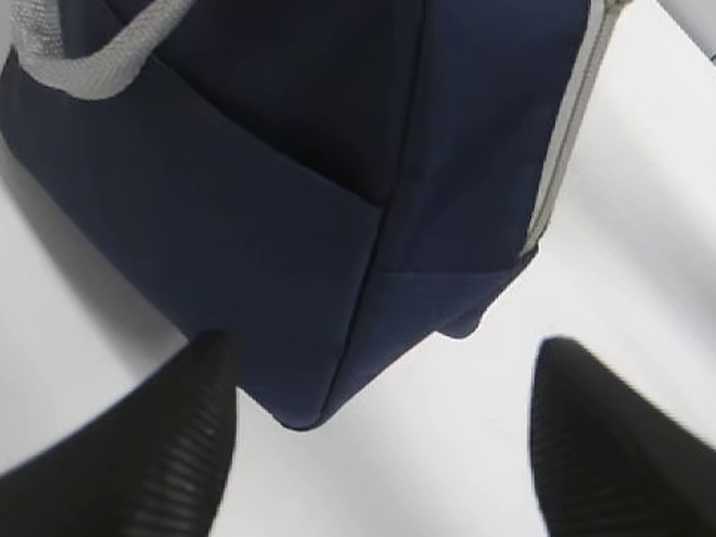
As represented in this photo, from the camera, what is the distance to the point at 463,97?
197 mm

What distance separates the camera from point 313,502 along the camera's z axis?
341mm

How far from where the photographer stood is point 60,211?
0.356 m

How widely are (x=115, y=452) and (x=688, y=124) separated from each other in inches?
24.10

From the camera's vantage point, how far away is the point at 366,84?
197mm

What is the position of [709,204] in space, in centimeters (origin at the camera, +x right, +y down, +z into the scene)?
(27.0, -4.9, 55.6)

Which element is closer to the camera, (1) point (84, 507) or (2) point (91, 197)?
(1) point (84, 507)

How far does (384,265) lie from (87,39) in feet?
0.432

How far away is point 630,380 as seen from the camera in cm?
44.4

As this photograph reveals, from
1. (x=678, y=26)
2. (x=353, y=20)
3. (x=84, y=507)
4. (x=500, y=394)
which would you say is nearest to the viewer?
(x=84, y=507)

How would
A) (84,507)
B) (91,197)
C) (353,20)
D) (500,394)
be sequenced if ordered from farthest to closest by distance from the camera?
(500,394)
(91,197)
(353,20)
(84,507)

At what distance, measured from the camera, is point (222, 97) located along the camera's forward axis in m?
0.227

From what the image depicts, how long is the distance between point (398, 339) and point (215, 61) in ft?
0.358

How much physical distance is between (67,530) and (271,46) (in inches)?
6.64

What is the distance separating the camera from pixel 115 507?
2.77 inches

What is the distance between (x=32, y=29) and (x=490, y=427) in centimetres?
28.3

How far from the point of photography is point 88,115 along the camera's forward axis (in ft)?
0.875

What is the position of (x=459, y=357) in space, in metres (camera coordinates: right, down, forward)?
(0.055, 0.049, 0.404)

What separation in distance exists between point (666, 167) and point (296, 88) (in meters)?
0.430

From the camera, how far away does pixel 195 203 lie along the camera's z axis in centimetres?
25.0

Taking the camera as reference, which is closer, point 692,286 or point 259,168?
point 259,168

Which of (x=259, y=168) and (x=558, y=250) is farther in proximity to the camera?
(x=558, y=250)

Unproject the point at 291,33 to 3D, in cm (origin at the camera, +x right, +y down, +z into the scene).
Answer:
(-1.9, -6.7, 20.4)
